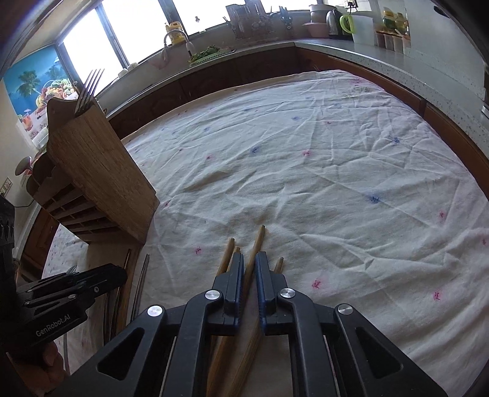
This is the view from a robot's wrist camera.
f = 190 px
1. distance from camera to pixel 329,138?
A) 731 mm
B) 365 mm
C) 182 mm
C) 182 mm
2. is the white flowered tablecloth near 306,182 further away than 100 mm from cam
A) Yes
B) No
A) Yes
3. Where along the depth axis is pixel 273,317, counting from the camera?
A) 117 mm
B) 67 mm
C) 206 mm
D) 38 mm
B) 67 mm
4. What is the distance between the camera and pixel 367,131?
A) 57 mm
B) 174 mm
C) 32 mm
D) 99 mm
B) 174 mm
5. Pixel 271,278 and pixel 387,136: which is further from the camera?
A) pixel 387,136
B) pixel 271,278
A) pixel 387,136
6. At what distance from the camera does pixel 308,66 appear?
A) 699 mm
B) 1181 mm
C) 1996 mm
A) 699 mm
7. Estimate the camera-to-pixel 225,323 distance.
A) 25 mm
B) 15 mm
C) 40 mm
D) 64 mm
D) 64 mm
